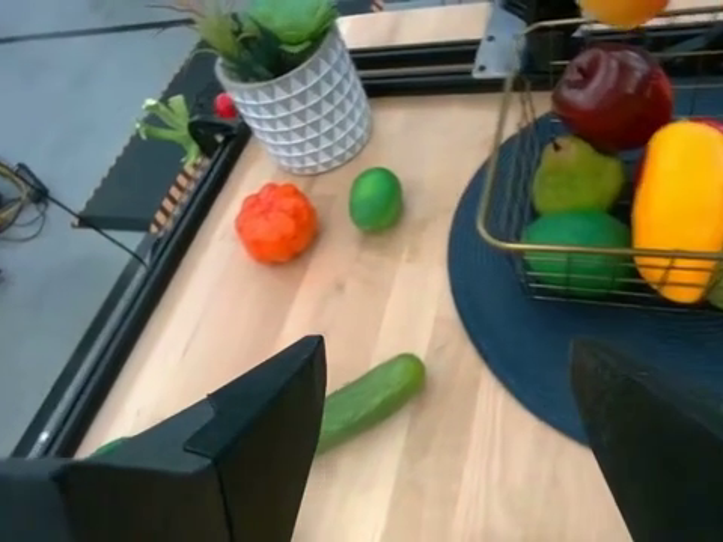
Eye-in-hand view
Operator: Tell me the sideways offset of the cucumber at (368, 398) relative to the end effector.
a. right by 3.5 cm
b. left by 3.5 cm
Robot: b
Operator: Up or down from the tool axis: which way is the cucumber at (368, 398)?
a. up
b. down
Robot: b
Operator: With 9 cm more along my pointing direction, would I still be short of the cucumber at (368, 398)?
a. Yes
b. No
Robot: a
